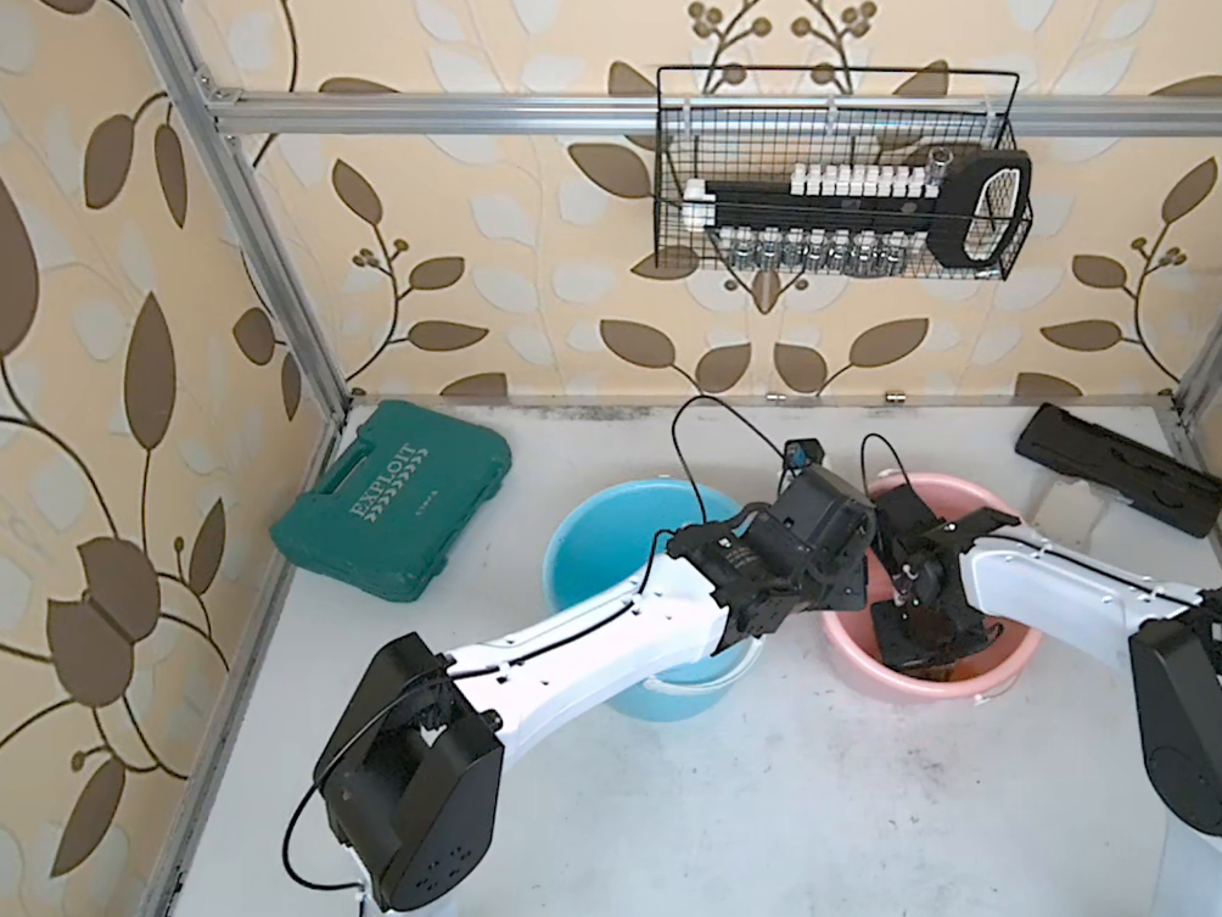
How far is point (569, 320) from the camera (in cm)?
115.8
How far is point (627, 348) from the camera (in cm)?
120.3
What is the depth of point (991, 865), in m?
0.849
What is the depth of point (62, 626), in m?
0.742
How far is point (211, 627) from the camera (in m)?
0.982
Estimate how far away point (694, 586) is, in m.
0.581
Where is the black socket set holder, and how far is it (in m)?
(962, 210), 0.846 m
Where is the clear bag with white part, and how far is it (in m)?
(1069, 510), 1.074 m
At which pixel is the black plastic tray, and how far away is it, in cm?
(1188, 498), 109.3 cm
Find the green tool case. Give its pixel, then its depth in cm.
(390, 508), 104.4 cm
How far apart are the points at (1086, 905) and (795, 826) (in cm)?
27.2
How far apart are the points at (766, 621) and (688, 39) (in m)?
0.608
